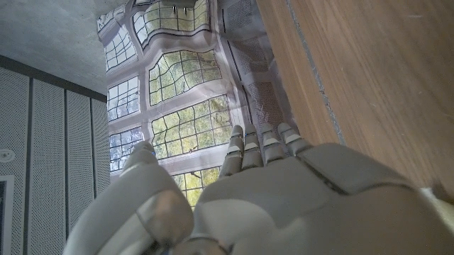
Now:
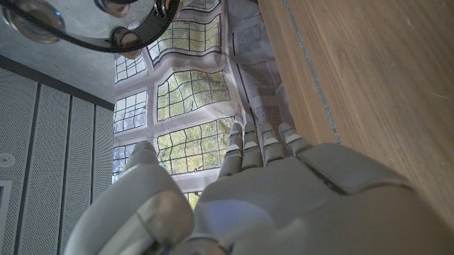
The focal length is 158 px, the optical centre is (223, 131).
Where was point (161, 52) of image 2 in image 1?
[149, 34]
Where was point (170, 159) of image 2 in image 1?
[165, 142]
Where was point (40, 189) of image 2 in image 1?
[43, 183]
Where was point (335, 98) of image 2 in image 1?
[321, 57]
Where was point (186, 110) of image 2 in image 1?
[178, 92]
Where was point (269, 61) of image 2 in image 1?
[260, 36]
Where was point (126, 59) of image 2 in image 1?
[115, 46]
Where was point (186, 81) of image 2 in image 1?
[176, 62]
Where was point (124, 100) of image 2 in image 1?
[116, 87]
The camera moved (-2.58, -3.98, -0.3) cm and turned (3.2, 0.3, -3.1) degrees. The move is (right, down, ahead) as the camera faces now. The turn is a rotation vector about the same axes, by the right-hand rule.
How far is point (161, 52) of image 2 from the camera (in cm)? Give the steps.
Same point in image 1: (149, 34)
Lens distortion: small, but non-square pixels can throw off triangulation
Depth ≈ 70.7 cm
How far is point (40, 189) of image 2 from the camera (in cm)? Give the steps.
Same point in image 1: (43, 183)
Lens distortion: small, but non-square pixels can throw off triangulation
Depth ≈ 104.0 cm
